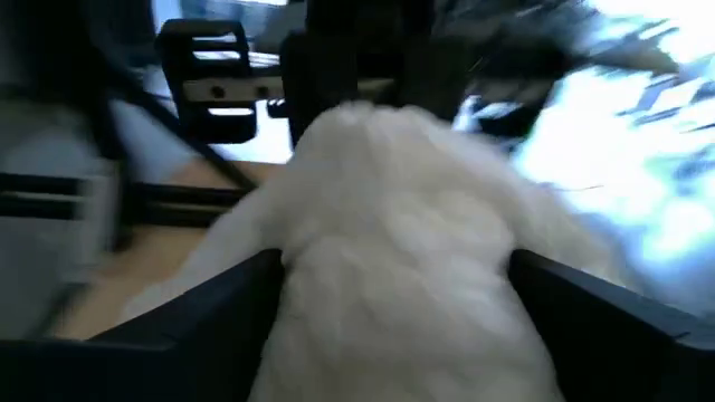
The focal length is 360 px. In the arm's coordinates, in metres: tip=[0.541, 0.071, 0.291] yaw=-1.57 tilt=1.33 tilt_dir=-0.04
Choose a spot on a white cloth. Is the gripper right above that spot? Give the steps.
White cloth: pixel (402, 246)
Spot straight below the gripper: (395, 263)
Offset right in the image ~ -0.004 m
Offset up in the image ~ -0.013 m (measured parallel to the ground, though from here the point appears above the landing spot)
Image right, in the arm's axes = (cos(yaw), sin(yaw)) = (cos(-1.57), sin(-1.57)) = (0.001, -1.000)
Image up, in the arm's axes = (-sin(yaw), cos(yaw)) = (1.000, 0.001)
Move = offset right * image right + offset up * image up = -0.004 * (0.001, -1.000) + (-0.013) * (1.000, 0.001) = (-0.013, 0.004) m
Target = tip + move = (0.541, 0.071) + (-0.013, 0.004) = (0.528, 0.075) m
Distance to move = sqrt((-0.013)**2 + 0.004**2) = 0.014 m
Lined up (within 0.02 m)? 0.014 < 0.02, so yes
